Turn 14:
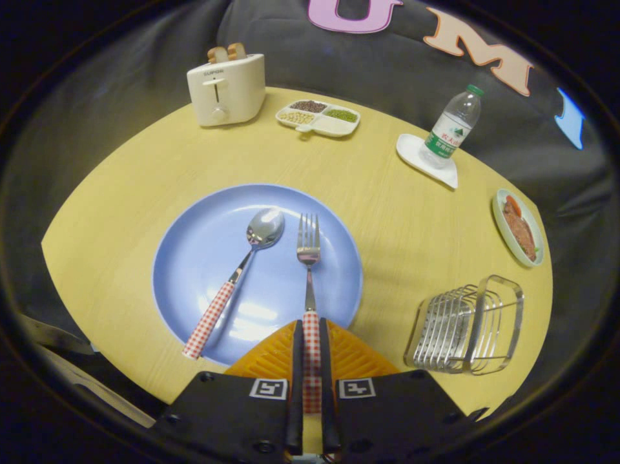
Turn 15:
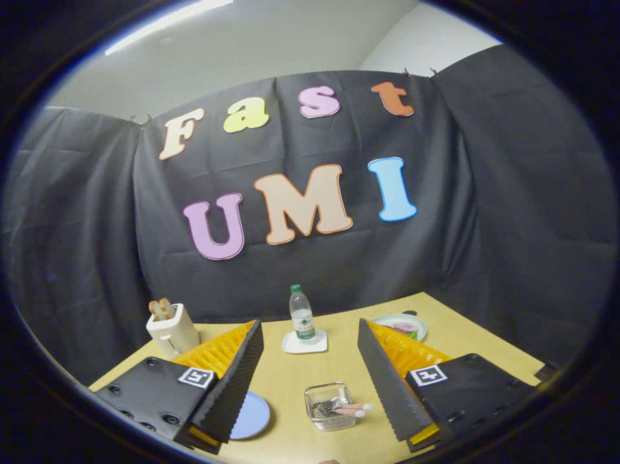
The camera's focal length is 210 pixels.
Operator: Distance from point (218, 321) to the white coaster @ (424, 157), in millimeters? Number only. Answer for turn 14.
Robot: 449
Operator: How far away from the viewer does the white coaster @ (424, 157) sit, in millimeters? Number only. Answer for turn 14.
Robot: 350
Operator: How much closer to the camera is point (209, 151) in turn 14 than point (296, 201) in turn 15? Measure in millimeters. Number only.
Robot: 553
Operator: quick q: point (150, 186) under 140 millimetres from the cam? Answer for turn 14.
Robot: No.
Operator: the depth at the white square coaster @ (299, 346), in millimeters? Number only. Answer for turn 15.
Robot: 552
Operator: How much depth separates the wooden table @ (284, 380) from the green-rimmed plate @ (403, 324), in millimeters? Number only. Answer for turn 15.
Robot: 125
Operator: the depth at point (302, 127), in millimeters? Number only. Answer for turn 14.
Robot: 338
